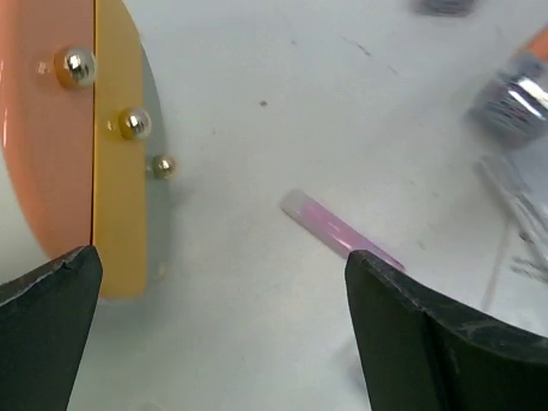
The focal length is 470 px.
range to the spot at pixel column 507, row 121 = 0.410 meters
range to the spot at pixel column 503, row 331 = 0.085 meters
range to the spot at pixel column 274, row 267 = 0.414 meters
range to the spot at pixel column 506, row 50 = 0.455 meters
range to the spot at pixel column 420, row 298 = 0.102 meters
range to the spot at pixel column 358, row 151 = 0.439 meters
